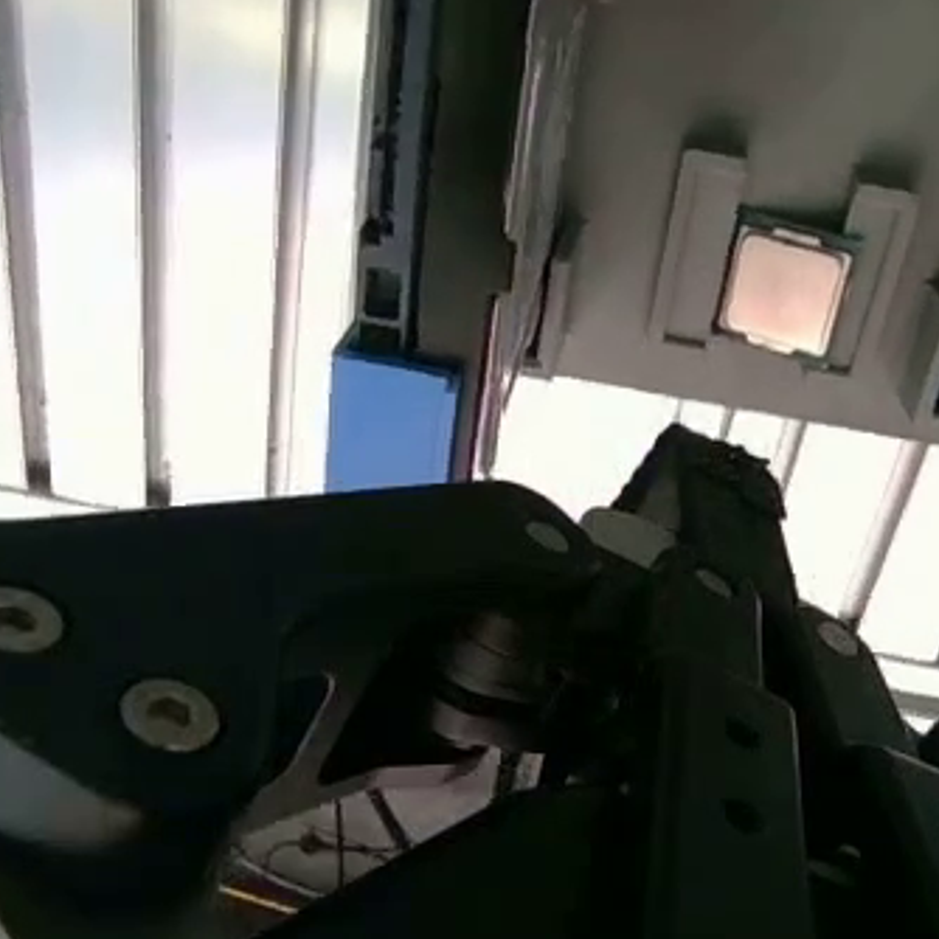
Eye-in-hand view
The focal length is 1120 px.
Between the square chip and the disk, the one lying at greater depth is the square chip.
